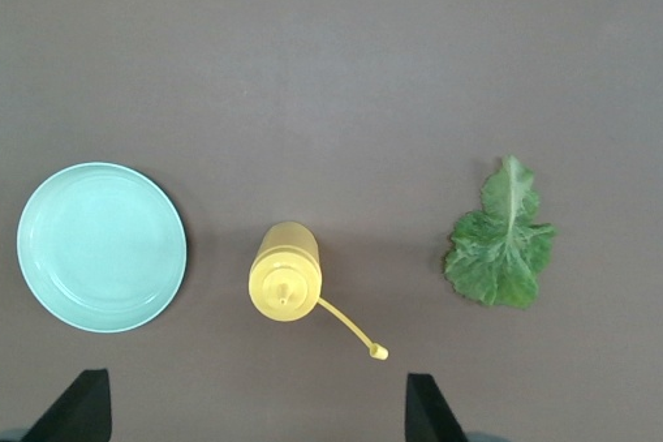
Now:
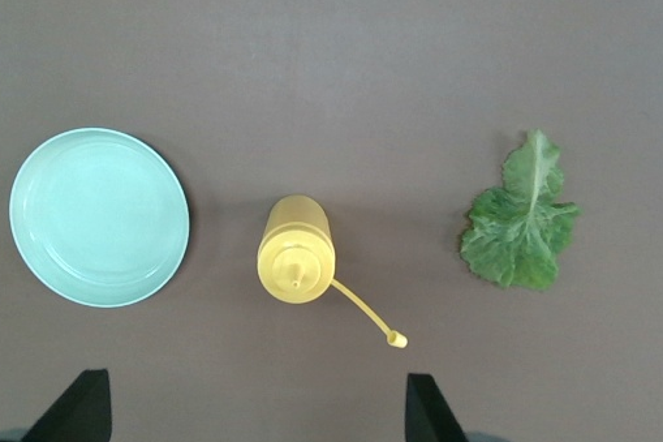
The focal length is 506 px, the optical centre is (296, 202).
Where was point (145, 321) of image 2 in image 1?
[145, 346]
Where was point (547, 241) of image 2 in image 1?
[527, 261]
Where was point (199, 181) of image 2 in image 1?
[196, 211]
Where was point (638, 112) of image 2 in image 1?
[606, 137]
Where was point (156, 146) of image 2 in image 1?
[155, 178]
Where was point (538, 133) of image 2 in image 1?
[512, 158]
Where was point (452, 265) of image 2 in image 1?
[438, 285]
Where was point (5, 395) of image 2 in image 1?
[9, 422]
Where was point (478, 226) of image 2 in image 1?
[460, 247]
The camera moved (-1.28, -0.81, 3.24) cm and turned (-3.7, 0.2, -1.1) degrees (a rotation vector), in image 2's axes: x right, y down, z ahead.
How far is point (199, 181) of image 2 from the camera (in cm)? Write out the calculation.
Same point in image 1: (196, 211)
Lens distortion: small
With the camera's turn undone = (196, 211) rotated by (3.7, -0.2, 1.1) degrees = (194, 176)
Disparity in x = 194 - 199 = -5 px, too small to triangulate
Depth by eye ≈ 55.6 cm
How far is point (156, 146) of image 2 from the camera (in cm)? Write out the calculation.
Same point in image 1: (155, 178)
Lens distortion: small
With the camera's turn undone = (155, 178) rotated by (3.7, -0.2, 1.1) degrees = (153, 142)
Disparity in y = 142 - 146 = -4 px, too small to triangulate
Depth by eye ≈ 55.2 cm
